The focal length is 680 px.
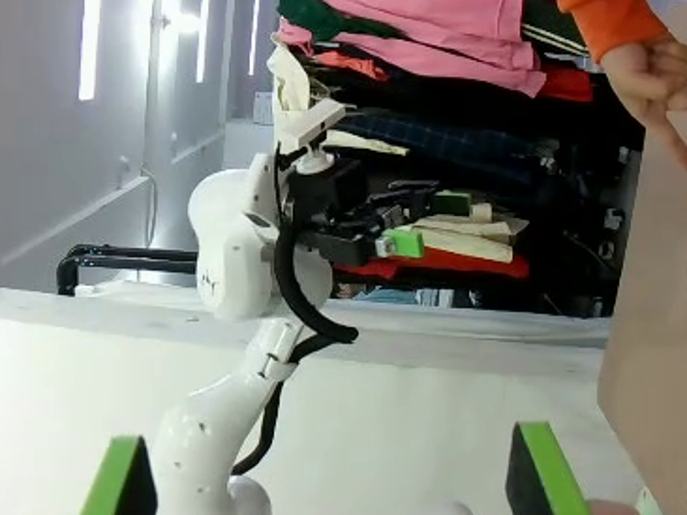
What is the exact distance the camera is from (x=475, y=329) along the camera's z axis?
228.4 cm

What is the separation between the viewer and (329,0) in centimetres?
172.9

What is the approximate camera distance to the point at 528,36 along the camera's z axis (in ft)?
5.459

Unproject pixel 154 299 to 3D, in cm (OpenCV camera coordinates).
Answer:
(-62.8, 14.2, 221.1)

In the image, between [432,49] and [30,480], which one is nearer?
[432,49]

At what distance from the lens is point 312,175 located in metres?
0.664

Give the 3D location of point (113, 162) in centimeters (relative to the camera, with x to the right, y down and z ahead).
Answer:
(-117.7, -48.5, 333.3)

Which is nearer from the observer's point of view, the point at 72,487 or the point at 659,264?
the point at 659,264

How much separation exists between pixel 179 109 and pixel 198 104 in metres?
0.353

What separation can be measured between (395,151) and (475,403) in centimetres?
79.4

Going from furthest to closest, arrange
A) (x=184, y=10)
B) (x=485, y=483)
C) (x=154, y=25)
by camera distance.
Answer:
1. (x=184, y=10)
2. (x=154, y=25)
3. (x=485, y=483)

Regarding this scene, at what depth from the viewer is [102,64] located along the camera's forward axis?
3.066 metres

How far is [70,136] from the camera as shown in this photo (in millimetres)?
2838

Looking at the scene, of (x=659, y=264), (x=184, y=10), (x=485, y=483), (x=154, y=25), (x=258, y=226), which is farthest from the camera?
(x=184, y=10)

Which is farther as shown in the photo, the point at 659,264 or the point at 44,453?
the point at 44,453

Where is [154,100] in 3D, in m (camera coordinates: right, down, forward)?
(-1.104, -0.919, 3.821)

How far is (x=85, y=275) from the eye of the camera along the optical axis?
9.526 feet

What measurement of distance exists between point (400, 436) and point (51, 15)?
213.3cm

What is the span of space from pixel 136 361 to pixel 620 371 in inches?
54.09

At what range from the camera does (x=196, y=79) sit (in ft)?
14.878

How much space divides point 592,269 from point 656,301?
2.032m

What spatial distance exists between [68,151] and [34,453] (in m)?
1.424

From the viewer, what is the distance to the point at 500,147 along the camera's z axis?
1.803 meters
